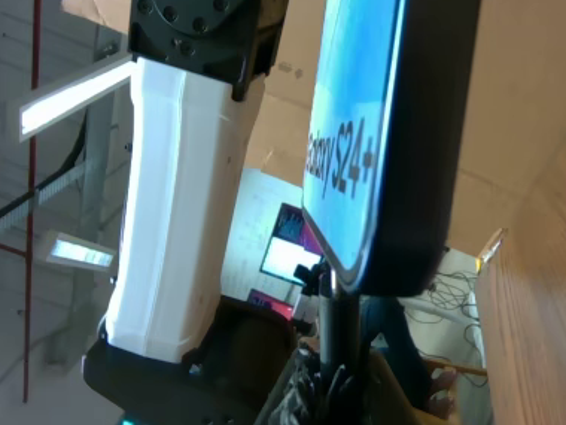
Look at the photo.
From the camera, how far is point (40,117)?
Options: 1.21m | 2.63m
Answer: 2.63m
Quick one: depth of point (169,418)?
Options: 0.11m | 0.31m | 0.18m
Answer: 0.31m
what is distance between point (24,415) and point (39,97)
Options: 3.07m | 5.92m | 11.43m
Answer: 3.07m
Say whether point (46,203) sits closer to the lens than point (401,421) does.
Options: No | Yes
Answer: No
